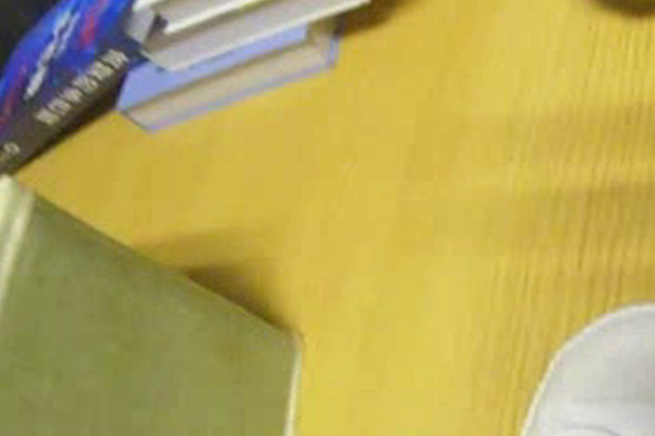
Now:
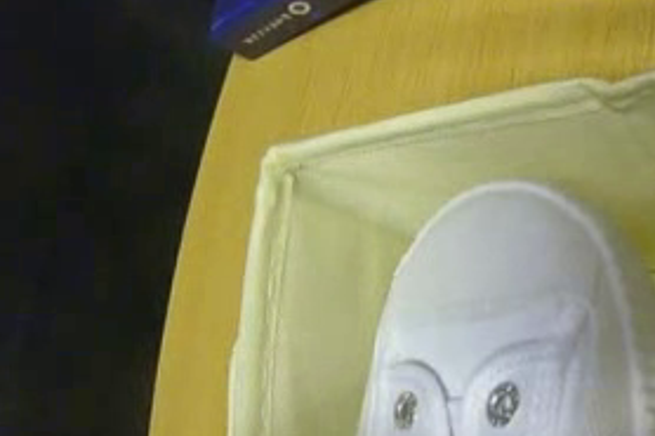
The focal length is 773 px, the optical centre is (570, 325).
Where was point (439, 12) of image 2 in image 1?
[87, 154]
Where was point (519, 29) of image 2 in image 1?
[115, 173]
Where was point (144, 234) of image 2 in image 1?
out of view
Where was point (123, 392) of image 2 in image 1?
out of view
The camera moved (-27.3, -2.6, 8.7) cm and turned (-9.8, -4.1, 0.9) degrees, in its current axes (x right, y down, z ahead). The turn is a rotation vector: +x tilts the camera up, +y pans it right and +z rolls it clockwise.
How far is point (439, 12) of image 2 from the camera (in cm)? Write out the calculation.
Match in image 1: (87, 154)
Lens distortion: too large to triangulate
Depth by eye ≈ 41.7 cm
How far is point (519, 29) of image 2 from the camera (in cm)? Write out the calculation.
Match in image 1: (115, 173)
Lens distortion: too large to triangulate
Depth by eye ≈ 39.2 cm
